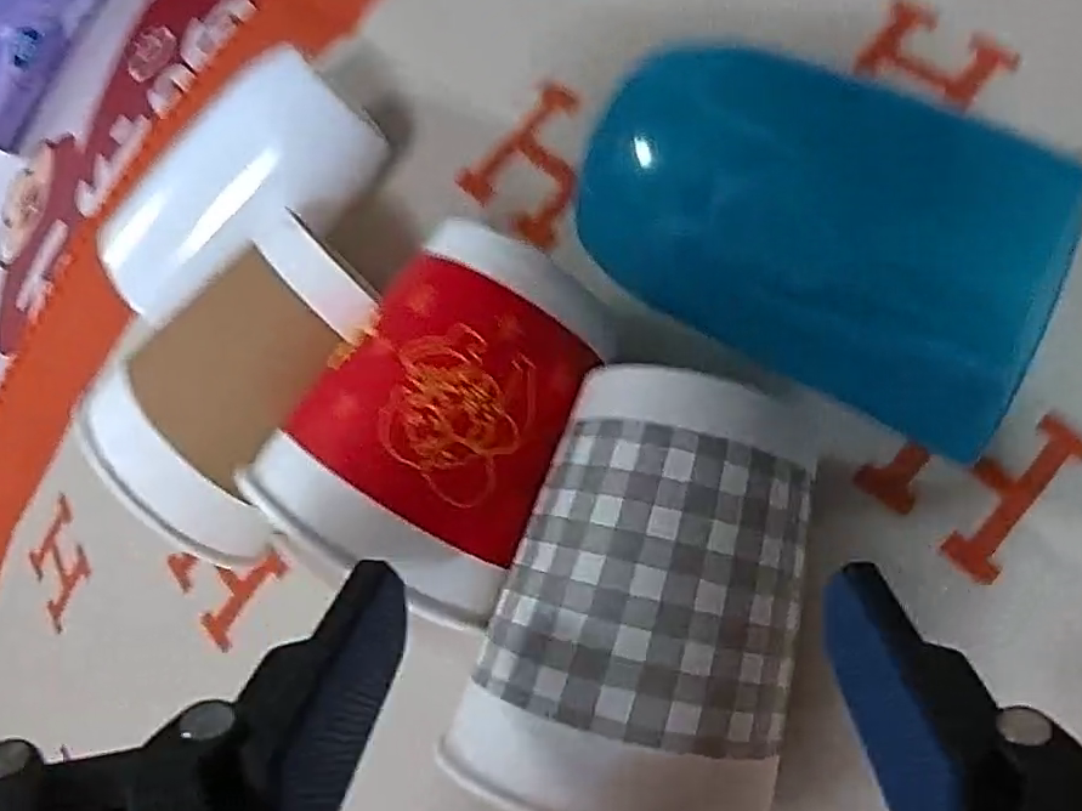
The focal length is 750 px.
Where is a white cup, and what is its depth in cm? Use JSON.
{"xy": [623, 705], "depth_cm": 11.7}
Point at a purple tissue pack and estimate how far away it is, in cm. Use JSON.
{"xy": [16, 47], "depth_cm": 32.8}
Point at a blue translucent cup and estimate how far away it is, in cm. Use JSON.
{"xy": [881, 244], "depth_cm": 12.7}
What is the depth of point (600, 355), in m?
0.17
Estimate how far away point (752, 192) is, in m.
0.14
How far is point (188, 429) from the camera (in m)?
0.17
